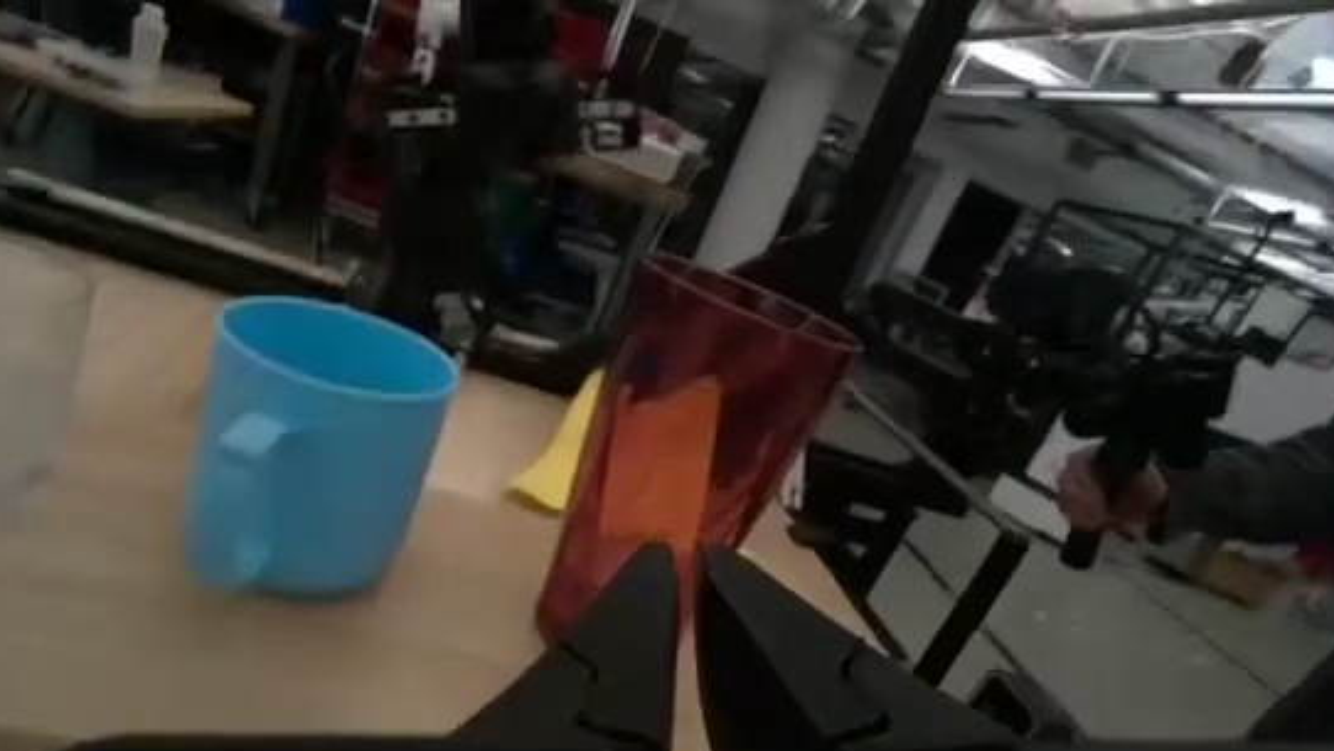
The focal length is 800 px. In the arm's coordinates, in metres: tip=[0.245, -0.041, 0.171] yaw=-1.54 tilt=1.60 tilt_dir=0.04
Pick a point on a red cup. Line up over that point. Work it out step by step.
Red cup: at (729, 360)
Spot straight below the gripper: below the image
Error right in the image ≈ 0.023 m
Error up in the image ≈ 0.158 m
Image right, in the arm's axes = (cos(yaw), sin(yaw)) = (cos(-1.54), sin(-1.54)) = (0.031, -1.000)
Image up, in the arm's axes = (-sin(yaw), cos(yaw)) = (1.000, 0.031)
Move = error right × image right + error up × image up = 0.023 × (0.031, -1.000) + 0.158 × (1.000, 0.031) = (0.159, -0.018) m
Target = tip + move = (0.245, -0.041) + (0.159, -0.018) = (0.404, -0.059) m
Distance to move = √(0.159² + (-0.018)²) = 0.160 m
Lined up already (within 0.02 m)? 0.160 ≥ 0.02, so no
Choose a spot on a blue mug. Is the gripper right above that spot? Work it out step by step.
Blue mug: at (353, 409)
Spot straight below the gripper: below the image
Error right in the image ≈ -0.085 m
Error up in the image ≈ 0.151 m
Image right, in the arm's axes = (cos(yaw), sin(yaw)) = (cos(-1.54), sin(-1.54)) = (0.031, -1.000)
Image up, in the arm's axes = (-sin(yaw), cos(yaw)) = (1.000, 0.031)
Move = error right × image right + error up × image up = -0.085 × (0.031, -1.000) + 0.151 × (1.000, 0.031) = (0.148, 0.090) m
Target = tip + move = (0.245, -0.041) + (0.148, 0.090) = (0.393, 0.049) m
Distance to move = √(0.148² + 0.090²) = 0.173 m
Lined up (within 0.02 m)? 0.173 ≥ 0.02, so no
